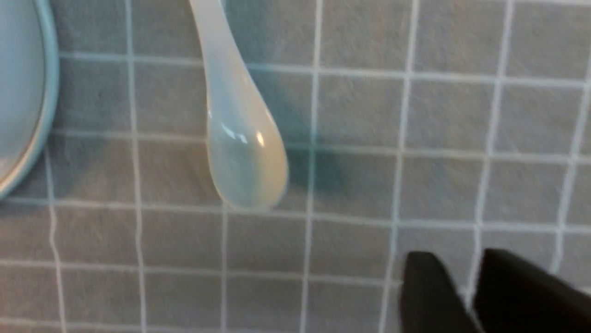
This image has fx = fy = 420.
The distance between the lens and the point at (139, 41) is 21 cm.
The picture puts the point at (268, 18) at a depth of 21 cm.
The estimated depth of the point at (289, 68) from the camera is 21 cm.
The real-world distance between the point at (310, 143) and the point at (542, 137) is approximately 12 cm.
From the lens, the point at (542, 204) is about 23 cm away.
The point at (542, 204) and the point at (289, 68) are 16 cm apart.
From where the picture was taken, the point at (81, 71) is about 21 cm away.
